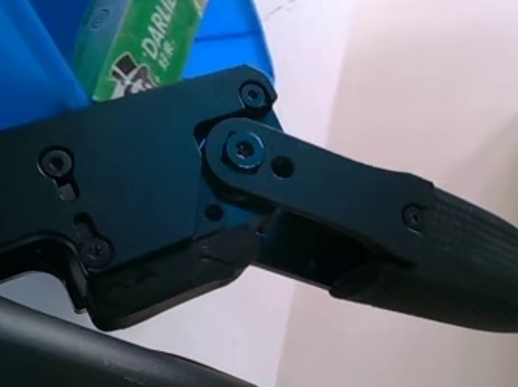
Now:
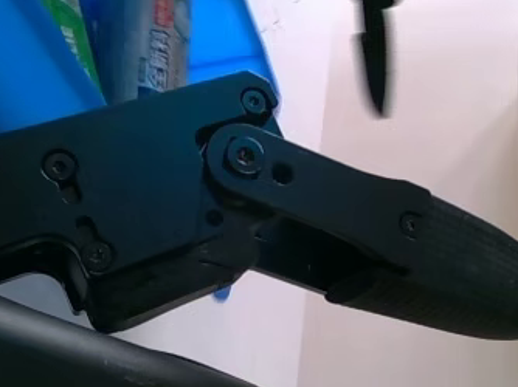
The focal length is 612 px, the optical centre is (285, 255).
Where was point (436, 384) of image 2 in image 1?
[424, 382]
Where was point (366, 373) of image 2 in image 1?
[355, 365]
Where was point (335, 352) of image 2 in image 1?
[326, 340]
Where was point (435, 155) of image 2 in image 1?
[446, 150]
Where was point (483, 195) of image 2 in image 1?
[490, 195]
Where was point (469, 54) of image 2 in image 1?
[491, 49]
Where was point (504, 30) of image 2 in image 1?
out of view
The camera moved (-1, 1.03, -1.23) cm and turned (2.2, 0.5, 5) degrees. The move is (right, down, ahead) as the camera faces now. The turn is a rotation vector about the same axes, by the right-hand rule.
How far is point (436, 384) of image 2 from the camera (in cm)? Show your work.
Match in image 1: (424, 382)
Lens distortion: small
Corrected for the turn = (424, 382) rotated by (-2.2, -0.5, -5) degrees = (431, 394)
Shift in y = 394 - 384 = 10 px
Pixels from centre = 394 - 255 = 139 px
Depth = (focal length · move down - pixels from centre · move ahead) / shift = (612 · 1.03 - 139 · (-1.23)) / 10 = (630.36 - (-170.97)) / 10 = 801.33 / 10 = 80.1 cm
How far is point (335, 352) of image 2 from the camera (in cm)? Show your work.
Match in image 1: (326, 340)
Lens distortion: small
Corrected for the turn = (326, 340) rotated by (-2.2, -0.5, -5) degrees = (329, 360)
Shift in y = 360 - 352 = 8 px, too small to triangulate
Depth ≈ 85.4 cm
